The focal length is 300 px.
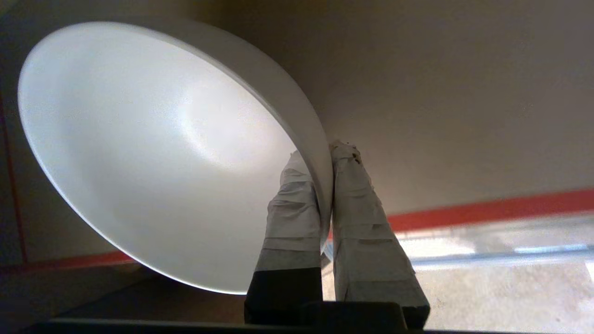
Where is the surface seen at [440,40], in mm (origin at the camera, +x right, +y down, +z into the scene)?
(62, -56, 130)

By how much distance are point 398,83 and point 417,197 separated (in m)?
0.054

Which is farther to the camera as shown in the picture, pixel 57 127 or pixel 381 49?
pixel 381 49

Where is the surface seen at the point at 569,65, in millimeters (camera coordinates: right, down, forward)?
(100, -38, 110)

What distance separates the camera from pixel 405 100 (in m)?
0.138

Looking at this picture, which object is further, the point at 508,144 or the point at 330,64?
the point at 330,64

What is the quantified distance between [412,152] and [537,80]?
5.3cm

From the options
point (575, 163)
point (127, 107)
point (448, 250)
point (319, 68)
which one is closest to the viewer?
point (575, 163)

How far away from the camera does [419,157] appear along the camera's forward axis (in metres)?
0.135

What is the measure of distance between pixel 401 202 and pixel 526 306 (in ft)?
1.847

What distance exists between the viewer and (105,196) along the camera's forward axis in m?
0.140

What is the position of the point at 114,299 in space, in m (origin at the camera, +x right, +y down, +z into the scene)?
(-0.346, 0.246, 0.555)

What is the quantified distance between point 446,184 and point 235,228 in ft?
0.333

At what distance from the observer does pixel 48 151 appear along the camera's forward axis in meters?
0.122

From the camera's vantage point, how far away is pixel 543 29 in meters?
0.113

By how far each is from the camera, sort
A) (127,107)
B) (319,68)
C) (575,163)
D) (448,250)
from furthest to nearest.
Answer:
1. (448,250)
2. (319,68)
3. (127,107)
4. (575,163)

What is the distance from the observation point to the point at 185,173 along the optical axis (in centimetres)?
15.8

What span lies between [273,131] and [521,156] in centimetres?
10.7

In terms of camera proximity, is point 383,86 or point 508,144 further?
point 383,86

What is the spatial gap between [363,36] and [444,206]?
8.9 cm

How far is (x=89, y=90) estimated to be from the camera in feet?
0.393

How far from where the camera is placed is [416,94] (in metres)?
0.135

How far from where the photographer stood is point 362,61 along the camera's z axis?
5.80 inches
